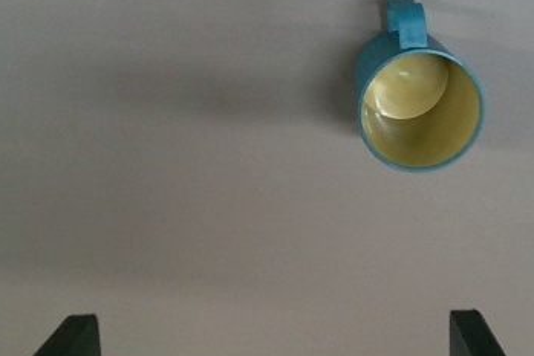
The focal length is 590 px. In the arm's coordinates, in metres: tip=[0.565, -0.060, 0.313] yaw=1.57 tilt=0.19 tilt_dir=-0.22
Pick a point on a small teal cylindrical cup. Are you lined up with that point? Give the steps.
Small teal cylindrical cup: at (421, 101)
Going straight down, the gripper lands at: (315, 61)
Offset right in the picture ≈ 0.083 m
Offset up in the picture ≈ -0.032 m
Picture right, in the arm's axes = (cos(yaw), sin(yaw)) = (cos(1.57), sin(1.57)) = (0.001, 1.000)
Picture up, in the arm's axes = (-sin(yaw), cos(yaw)) = (-1.000, 0.001)
Move = offset right × picture right + offset up × picture up = 0.083 × (0.001, 1.000) + (-0.032) × (-1.000, 0.001) = (0.032, 0.083) m
New position = tip + move = (0.565, -0.060) + (0.032, 0.083) = (0.597, 0.023) m
Distance to move = √(0.032² + 0.083²) = 0.089 m
Lined up (within 0.02 m)? 0.089 ≥ 0.02, so no
